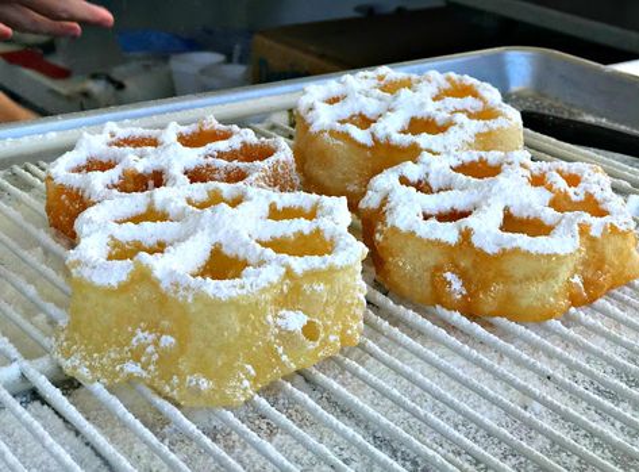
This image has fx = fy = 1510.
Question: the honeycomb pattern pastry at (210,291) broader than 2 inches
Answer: yes

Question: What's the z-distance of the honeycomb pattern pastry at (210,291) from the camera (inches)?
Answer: 15.8 inches

